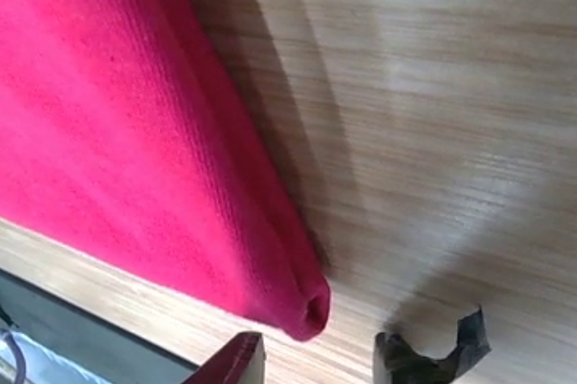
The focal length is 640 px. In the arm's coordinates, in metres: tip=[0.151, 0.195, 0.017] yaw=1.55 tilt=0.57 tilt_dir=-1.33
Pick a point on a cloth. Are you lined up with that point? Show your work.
Cloth: pixel (12, 54)
Where the gripper would land: (338, 313)
Error right in the picture ≈ -0.059 m
Error up in the picture ≈ 0.062 m
Picture right, in the arm's axes = (cos(yaw), sin(yaw)) = (cos(1.55), sin(1.55)) = (0.021, 1.000)
Picture up, in the arm's axes = (-sin(yaw), cos(yaw)) = (-1.000, 0.021)
Move = error right × picture right + error up × picture up = -0.059 × (0.021, 1.000) + 0.062 × (-1.000, 0.021) = (-0.063, -0.058) m
New position = tip + move = (0.151, 0.195) + (-0.063, -0.058) = (0.088, 0.137) m
Length of the move = √((-0.063)² + (-0.058)²) = 0.086 m
Lined up (within 0.02 m)? 0.086 ≥ 0.02, so no
